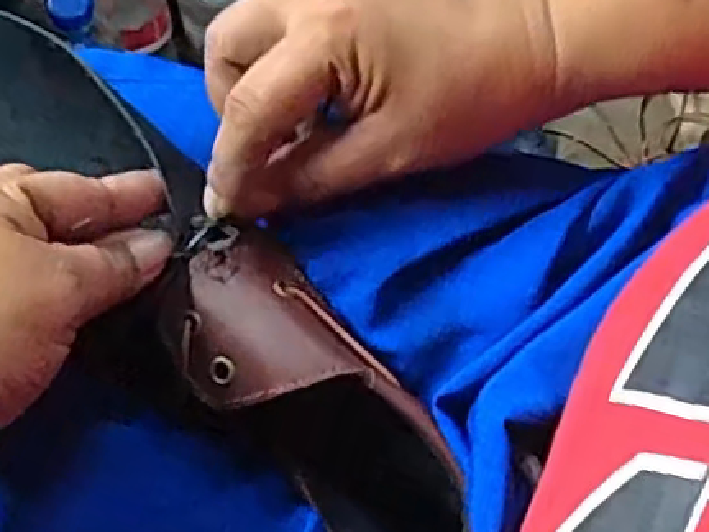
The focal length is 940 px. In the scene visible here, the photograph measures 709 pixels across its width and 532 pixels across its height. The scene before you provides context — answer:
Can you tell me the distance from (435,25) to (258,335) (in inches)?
4.61

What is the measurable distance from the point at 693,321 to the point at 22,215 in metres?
0.186

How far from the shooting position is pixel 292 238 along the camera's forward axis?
34.1cm

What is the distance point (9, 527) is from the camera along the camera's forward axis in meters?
0.291

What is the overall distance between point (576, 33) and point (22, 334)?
0.624 feet

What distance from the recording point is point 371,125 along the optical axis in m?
0.303

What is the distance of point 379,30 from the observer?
11.32 inches

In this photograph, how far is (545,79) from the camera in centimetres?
30.4

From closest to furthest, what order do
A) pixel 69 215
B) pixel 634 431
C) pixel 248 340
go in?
pixel 634 431
pixel 69 215
pixel 248 340

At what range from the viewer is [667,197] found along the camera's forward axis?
324 mm

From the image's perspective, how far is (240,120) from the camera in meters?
0.298

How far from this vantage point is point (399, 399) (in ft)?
1.037

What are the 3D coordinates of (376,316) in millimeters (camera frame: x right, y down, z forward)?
(8, 18, 333)

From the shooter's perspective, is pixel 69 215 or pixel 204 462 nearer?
pixel 69 215

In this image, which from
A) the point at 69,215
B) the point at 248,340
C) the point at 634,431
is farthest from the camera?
the point at 248,340

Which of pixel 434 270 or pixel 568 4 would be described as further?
pixel 434 270

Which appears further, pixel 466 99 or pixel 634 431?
pixel 466 99

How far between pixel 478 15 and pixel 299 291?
109 millimetres

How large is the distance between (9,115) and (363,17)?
5.86 inches

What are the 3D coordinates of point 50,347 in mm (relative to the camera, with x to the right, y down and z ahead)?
(-84, 22, 257)

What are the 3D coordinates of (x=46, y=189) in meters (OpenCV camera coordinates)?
(-0.094, -0.023, 0.284)

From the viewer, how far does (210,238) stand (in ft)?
1.062
